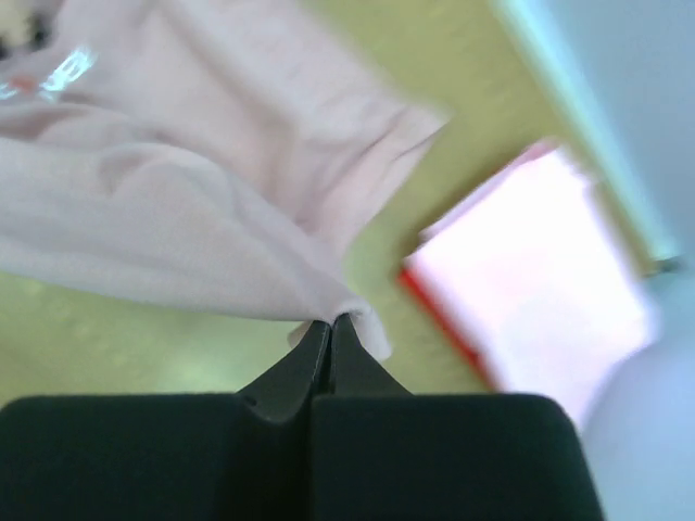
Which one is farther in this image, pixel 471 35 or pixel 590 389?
pixel 590 389

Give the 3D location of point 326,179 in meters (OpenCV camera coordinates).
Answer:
(-0.024, -0.082, 0.422)

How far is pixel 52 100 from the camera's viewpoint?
1.126ft

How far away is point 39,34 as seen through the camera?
0.340 meters

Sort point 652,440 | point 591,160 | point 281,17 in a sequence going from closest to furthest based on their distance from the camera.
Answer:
point 281,17 → point 652,440 → point 591,160

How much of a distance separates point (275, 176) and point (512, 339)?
29.0 centimetres

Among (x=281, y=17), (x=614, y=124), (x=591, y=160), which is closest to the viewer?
(x=281, y=17)

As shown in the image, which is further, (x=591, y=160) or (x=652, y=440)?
(x=591, y=160)

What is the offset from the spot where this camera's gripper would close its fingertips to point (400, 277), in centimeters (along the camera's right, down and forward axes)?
(5.9, -0.4, 30.6)

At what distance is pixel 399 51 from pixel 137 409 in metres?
0.464

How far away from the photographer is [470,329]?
424 mm

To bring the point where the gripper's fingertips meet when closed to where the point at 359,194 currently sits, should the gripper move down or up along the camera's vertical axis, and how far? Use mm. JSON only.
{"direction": "up", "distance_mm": 89}

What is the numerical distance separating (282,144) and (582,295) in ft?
1.177

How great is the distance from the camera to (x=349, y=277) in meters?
0.440

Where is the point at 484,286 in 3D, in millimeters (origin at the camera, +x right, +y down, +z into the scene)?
(135, 23, 428)

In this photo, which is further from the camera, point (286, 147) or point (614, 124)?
point (614, 124)

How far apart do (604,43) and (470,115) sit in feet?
0.451

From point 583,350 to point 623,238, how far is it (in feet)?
0.567

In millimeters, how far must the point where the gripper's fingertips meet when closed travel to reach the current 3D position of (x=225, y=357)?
293

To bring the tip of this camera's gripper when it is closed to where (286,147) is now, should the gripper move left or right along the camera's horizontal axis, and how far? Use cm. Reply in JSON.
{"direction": "left", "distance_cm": 5.6}

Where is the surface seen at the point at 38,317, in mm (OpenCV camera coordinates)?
(-265, 47, 358)

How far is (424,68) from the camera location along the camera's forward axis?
442 millimetres

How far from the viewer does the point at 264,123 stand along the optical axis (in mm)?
400

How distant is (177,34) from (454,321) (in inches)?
14.49

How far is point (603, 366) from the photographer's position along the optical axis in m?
0.491

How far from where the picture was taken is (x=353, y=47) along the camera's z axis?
1.373 ft

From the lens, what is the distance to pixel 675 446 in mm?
416
